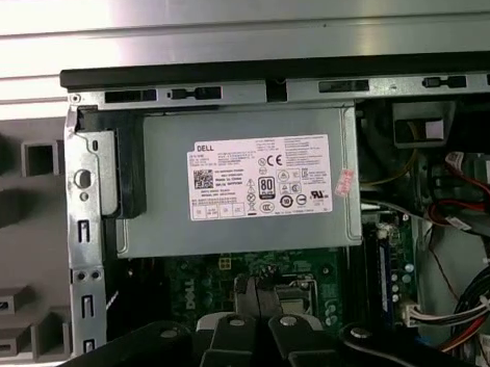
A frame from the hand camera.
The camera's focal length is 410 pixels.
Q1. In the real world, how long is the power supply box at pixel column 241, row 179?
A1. 11.4 centimeters.

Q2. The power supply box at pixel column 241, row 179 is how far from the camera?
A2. 22.3 centimeters.

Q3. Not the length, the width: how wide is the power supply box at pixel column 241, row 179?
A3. 7.5 centimeters.

